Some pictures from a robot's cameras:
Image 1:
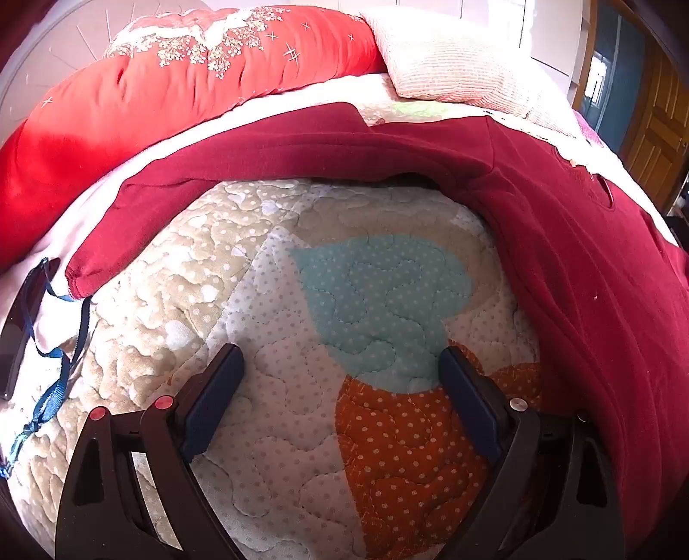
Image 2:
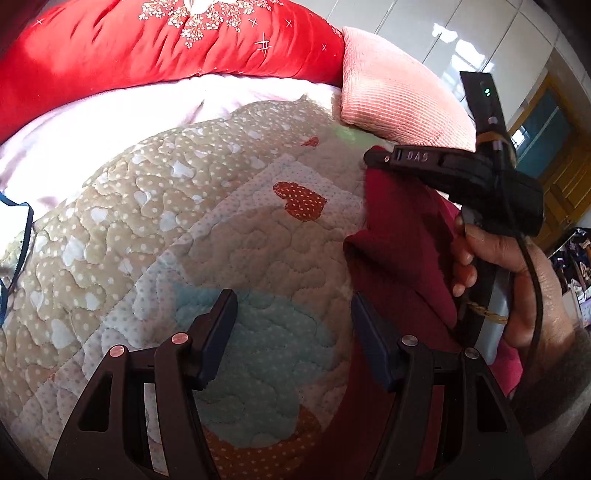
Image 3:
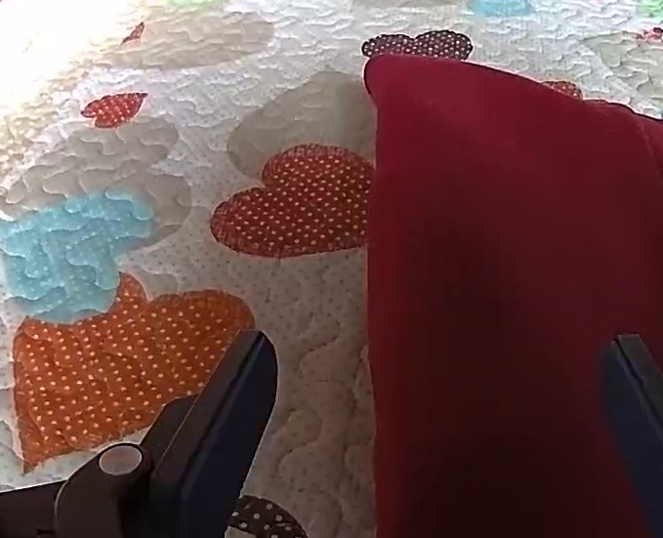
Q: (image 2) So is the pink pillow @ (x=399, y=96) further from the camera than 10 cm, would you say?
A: Yes.
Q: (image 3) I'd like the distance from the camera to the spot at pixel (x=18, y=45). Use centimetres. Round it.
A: 42
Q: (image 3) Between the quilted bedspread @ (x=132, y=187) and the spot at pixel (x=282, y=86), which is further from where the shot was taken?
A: spot at pixel (x=282, y=86)
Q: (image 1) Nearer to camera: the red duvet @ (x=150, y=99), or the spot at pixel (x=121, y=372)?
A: spot at pixel (x=121, y=372)
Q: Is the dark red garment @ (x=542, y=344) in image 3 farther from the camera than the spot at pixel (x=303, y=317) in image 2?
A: Yes.
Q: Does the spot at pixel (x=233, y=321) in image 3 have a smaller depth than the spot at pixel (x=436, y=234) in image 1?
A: No.
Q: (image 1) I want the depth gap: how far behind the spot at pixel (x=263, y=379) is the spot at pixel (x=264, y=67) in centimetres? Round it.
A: 18
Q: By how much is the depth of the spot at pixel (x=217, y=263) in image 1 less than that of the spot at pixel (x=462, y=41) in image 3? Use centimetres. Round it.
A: 26
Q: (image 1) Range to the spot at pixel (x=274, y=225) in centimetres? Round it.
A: 15
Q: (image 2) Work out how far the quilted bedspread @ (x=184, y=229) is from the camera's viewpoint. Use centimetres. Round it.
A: 13
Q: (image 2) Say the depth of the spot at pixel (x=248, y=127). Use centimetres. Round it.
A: 22
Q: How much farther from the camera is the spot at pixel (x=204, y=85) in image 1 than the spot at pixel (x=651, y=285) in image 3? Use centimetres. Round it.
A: 7
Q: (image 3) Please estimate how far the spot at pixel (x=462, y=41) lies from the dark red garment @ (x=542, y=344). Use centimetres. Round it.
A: 29
